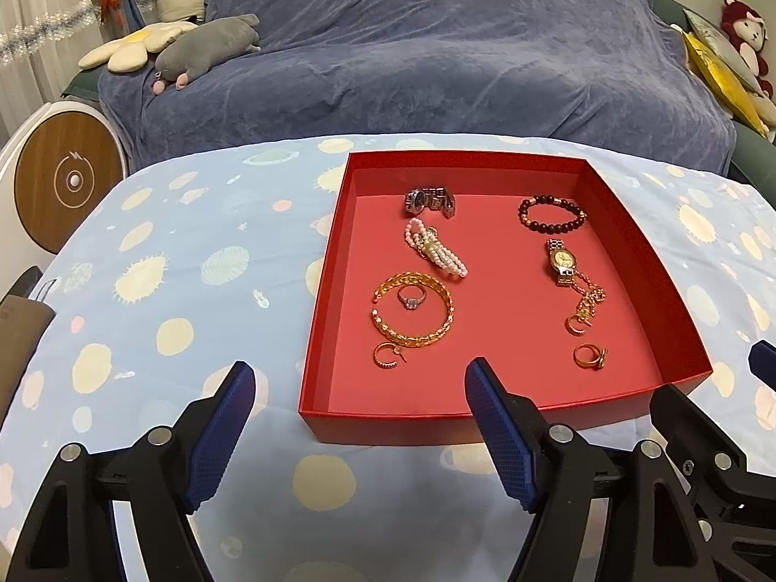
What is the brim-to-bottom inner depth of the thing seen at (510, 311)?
4.4 cm.
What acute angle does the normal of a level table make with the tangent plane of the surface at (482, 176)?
8 deg.
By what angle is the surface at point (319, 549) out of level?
0 deg.
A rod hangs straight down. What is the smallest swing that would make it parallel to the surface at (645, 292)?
0 deg.
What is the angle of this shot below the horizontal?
50 deg.
